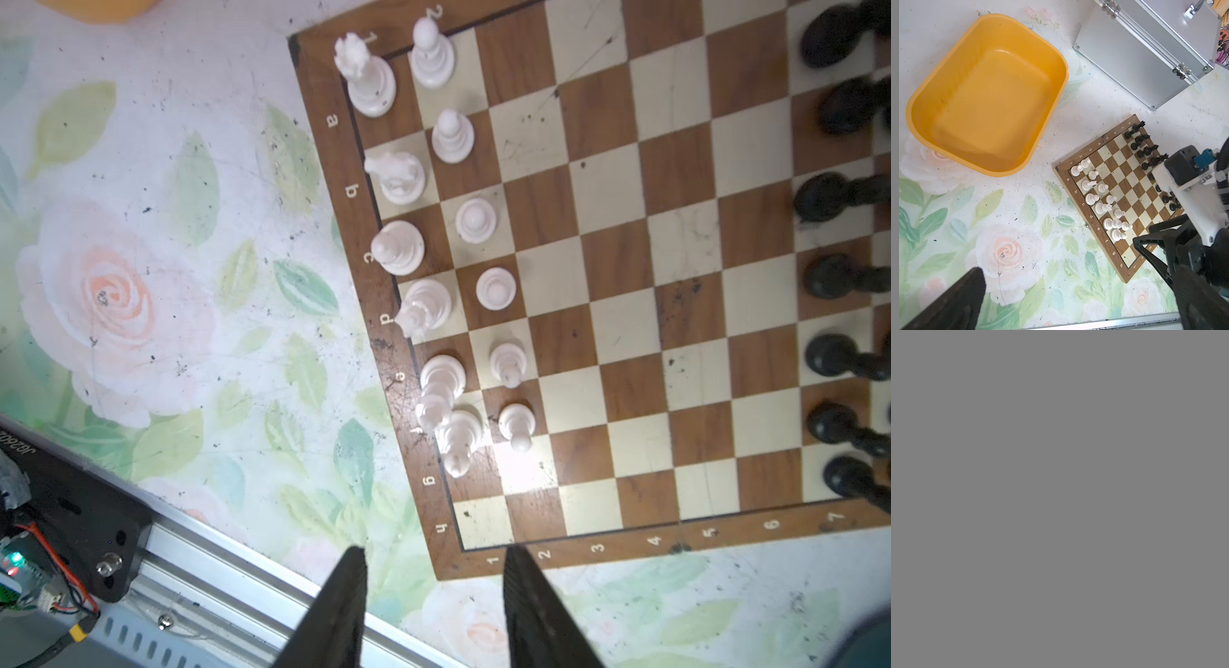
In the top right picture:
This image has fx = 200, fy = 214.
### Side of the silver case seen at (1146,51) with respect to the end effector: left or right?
Right

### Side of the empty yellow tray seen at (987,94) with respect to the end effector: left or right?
Left

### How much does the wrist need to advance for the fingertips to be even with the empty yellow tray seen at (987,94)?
~0.305 m

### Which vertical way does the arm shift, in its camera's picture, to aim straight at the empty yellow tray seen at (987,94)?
Up

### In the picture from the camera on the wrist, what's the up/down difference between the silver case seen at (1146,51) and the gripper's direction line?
Up 0.107 m

